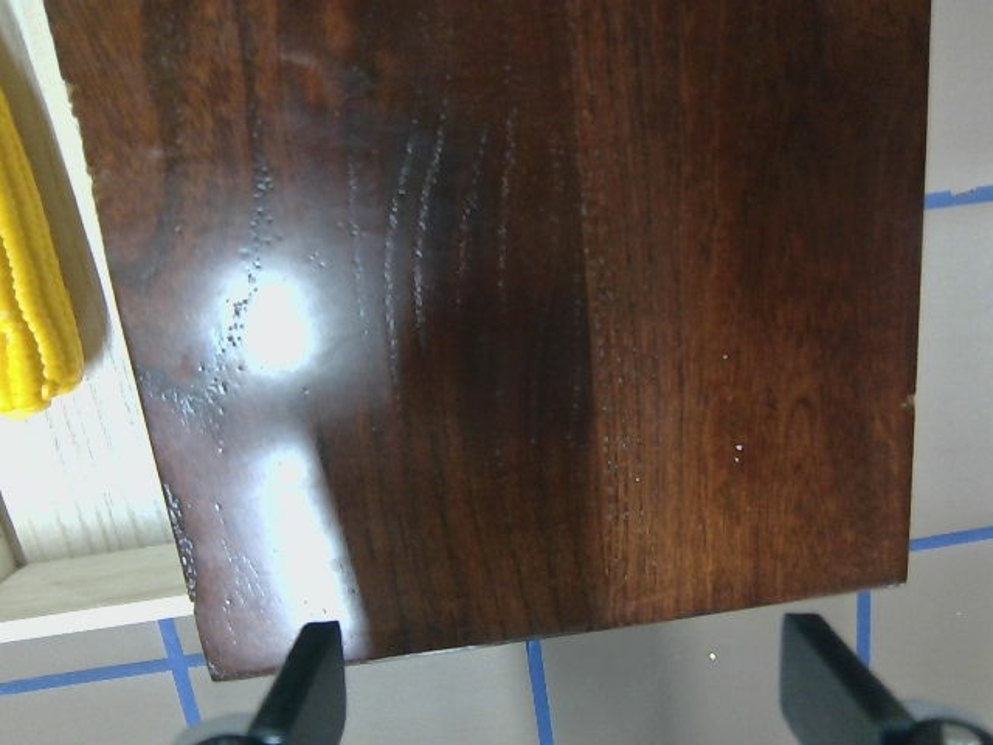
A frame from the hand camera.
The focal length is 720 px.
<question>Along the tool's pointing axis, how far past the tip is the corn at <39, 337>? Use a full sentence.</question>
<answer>Along where the gripper points, the separation between its tips and the corn at <39, 337> is 0.117 m.</answer>
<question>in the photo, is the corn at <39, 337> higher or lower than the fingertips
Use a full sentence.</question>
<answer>In the photo, the corn at <39, 337> appears higher than the fingertips.</answer>
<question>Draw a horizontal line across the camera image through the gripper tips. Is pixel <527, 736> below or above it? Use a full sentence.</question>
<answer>In the camera image, pixel <527, 736> is below the gripper tips.</answer>
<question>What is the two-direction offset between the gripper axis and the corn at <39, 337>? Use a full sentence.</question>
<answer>It's 0.187 m left and 0.059 m up in the gripper's frame.</answer>
